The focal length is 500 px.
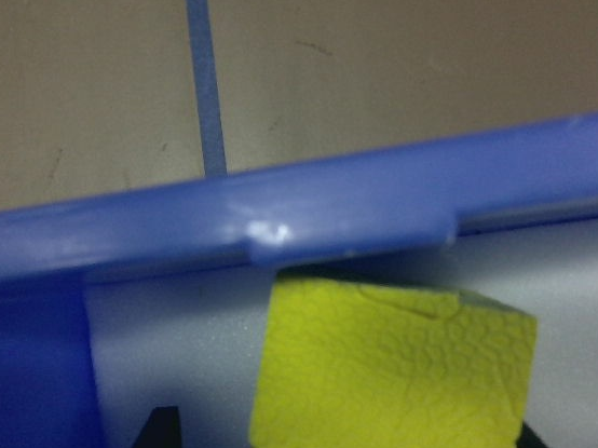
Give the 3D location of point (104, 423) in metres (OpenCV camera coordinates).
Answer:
(-0.073, 0.075, 0.183)

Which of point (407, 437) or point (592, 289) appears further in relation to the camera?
point (592, 289)

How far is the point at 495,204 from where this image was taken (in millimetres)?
71

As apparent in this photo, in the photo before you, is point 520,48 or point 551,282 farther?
point 520,48

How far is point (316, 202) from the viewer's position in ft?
0.243

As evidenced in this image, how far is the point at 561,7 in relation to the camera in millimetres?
196

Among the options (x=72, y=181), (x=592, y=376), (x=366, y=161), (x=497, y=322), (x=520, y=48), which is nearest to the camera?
(x=366, y=161)

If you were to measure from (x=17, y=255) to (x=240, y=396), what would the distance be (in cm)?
11.6

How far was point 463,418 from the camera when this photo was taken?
0.364ft

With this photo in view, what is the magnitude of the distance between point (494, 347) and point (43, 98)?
8.53 inches

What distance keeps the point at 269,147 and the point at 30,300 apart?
0.106 m

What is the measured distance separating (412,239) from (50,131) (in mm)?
206

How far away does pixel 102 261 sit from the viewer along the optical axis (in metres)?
0.078

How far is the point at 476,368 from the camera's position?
0.111m

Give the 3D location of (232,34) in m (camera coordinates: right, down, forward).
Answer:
(-0.029, -0.082, 0.216)

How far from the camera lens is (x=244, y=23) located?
0.216m

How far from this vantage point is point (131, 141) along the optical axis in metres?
0.219
